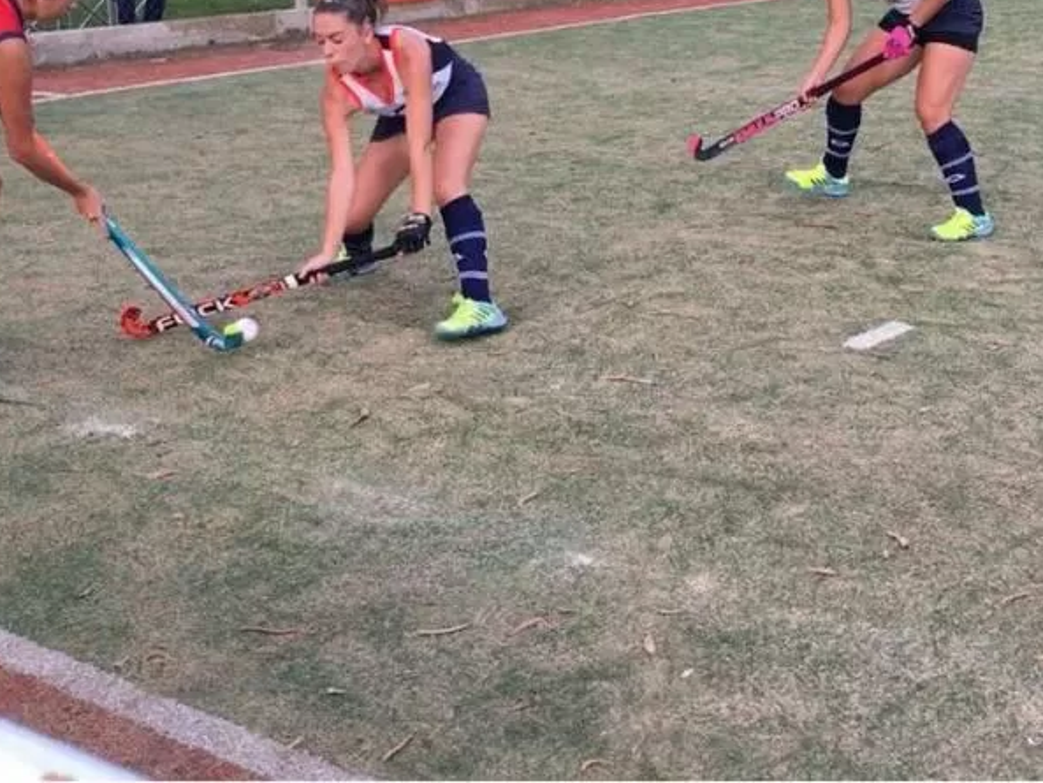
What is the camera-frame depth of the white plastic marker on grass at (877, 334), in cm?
519.7
